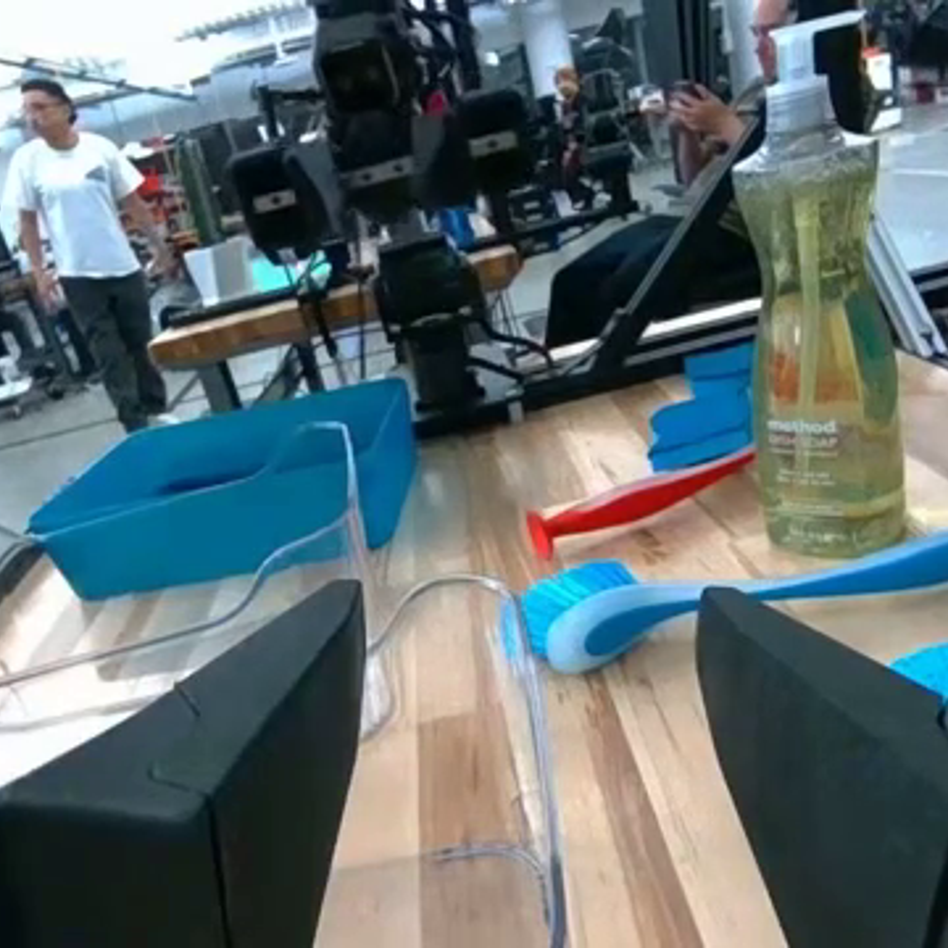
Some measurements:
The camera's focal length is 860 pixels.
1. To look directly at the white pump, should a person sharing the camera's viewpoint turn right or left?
right
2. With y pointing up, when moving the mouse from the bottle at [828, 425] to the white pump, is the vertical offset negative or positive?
positive
